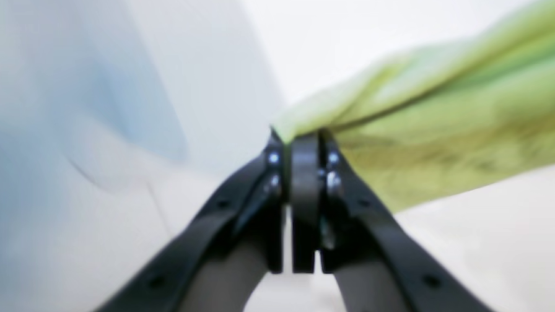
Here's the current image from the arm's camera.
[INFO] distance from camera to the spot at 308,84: 34.1 cm
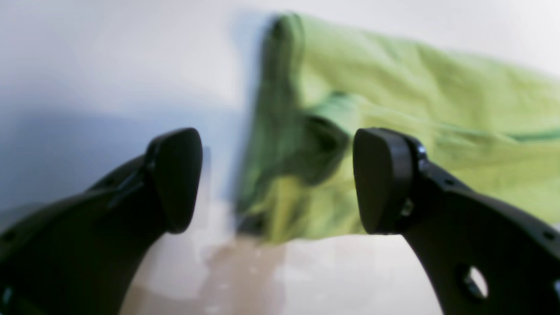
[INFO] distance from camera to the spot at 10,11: 11.3 cm
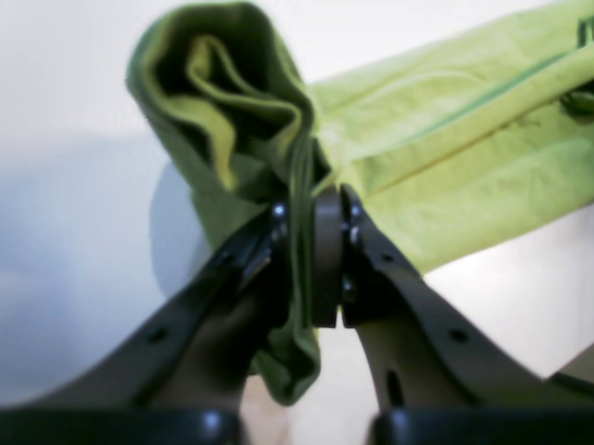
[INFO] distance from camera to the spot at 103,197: 20.7 cm
